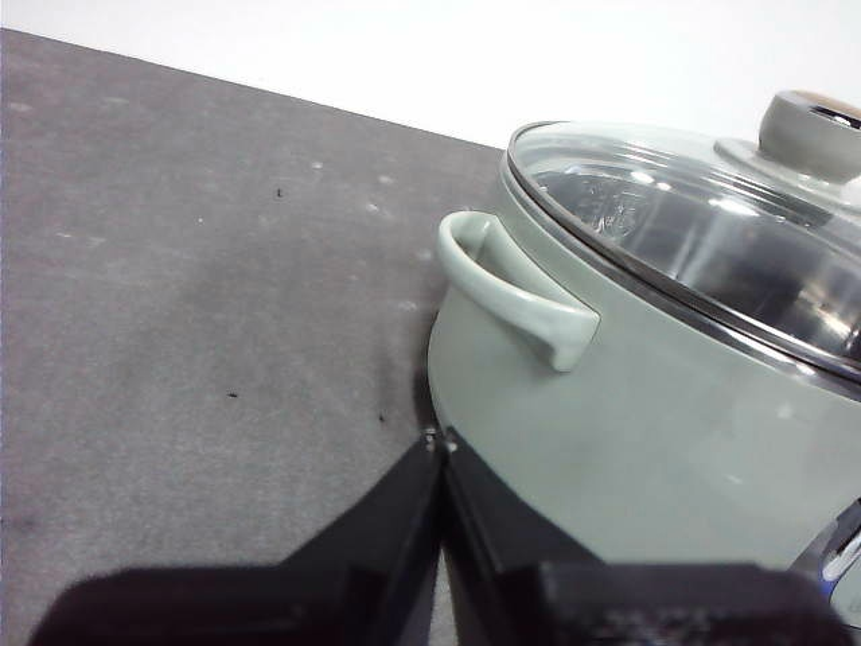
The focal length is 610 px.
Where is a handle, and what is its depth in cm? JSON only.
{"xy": [545, 312], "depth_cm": 20.1}
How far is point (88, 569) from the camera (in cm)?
21.0
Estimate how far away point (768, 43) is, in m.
0.754
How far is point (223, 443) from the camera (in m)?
0.270
